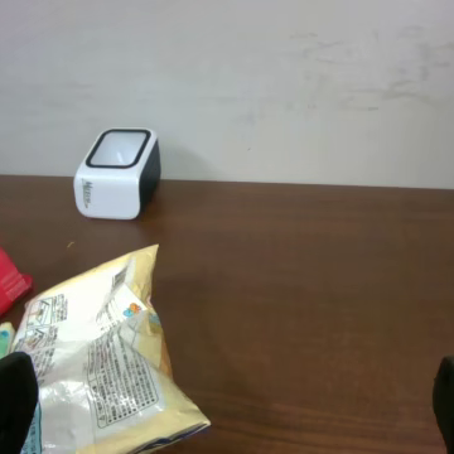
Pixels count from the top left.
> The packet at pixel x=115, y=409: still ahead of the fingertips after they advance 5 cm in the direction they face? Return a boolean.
True
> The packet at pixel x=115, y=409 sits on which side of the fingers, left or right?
Left, judging by the image.
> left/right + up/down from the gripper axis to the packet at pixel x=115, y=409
You'd move 6.6 cm left and 11.6 cm down.
